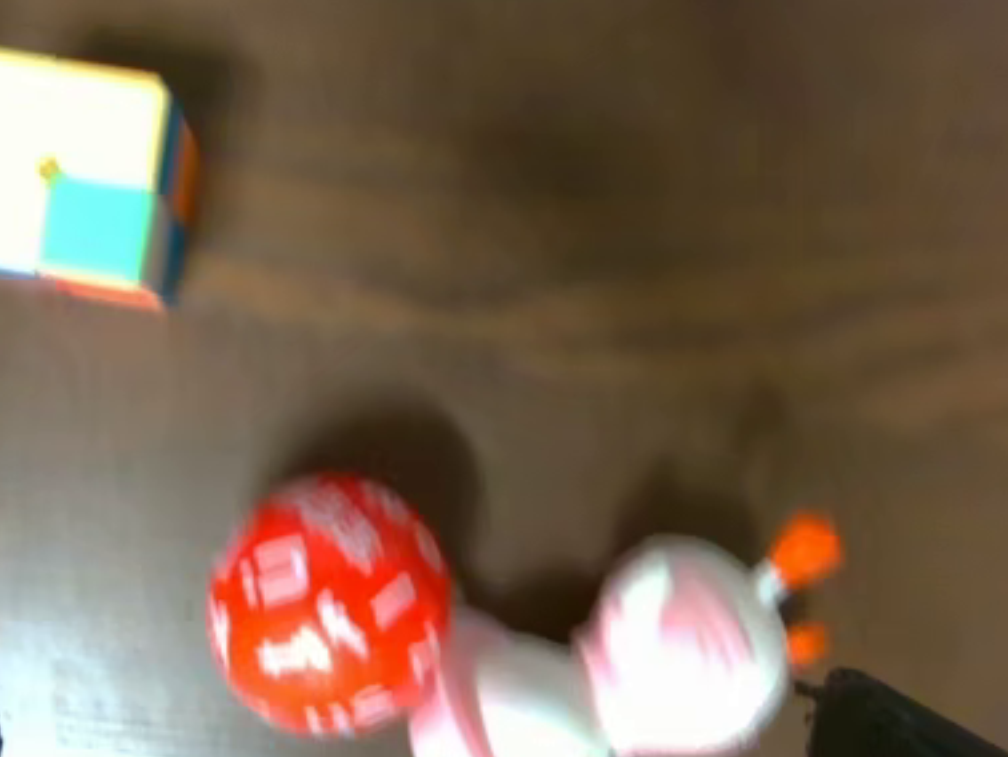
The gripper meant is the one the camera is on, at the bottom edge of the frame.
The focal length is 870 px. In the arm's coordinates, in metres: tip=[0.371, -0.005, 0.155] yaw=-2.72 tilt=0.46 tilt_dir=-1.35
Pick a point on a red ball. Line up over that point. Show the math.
Red ball: at (329, 595)
Going straight down, the gripper lands at: (346, 575)
Gap right in the picture ≈ -0.004 m
Gap up in the picture ≈ -0.005 m
Picture right, in the arm's axes = (cos(yaw), sin(yaw)) = (cos(-2.72), sin(-2.72)) = (-0.912, -0.409)
Picture up, in the arm's axes = (-sin(yaw), cos(yaw)) = (0.409, -0.912)
Move = gap right × picture right + gap up × picture up = -0.004 × (-0.912, -0.409) + (-0.005) × (0.409, -0.912) = (0.002, 0.006) m
New position = tip + move = (0.371, -0.005) + (0.002, 0.006) = (0.373, 0.001) m
Distance to move = √(0.002² + 0.006²) = 0.006 m
Lined up before moving (within 0.02 m)? 0.006 < 0.02, so yes
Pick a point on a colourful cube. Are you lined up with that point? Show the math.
Colourful cube: at (62, 187)
Going straight down, the gripper lands at: (346, 575)
Gap right in the picture ≈ -0.068 m
Gap up in the picture ≈ 0.091 m
Picture right, in the arm's axes = (cos(yaw), sin(yaw)) = (cos(-2.72), sin(-2.72)) = (-0.912, -0.409)
Picture up, in the arm's axes = (-sin(yaw), cos(yaw)) = (0.409, -0.912)
Move = gap right × picture right + gap up × picture up = -0.068 × (-0.912, -0.409) + 0.091 × (0.409, -0.912) = (0.099, -0.055) m
New position = tip + move = (0.371, -0.005) + (0.099, -0.055) = (0.470, -0.060) m
Distance to move = √(0.099² + (-0.055)²) = 0.113 m
Lined up (within 0.02 m)? 0.113 ≥ 0.02, so no
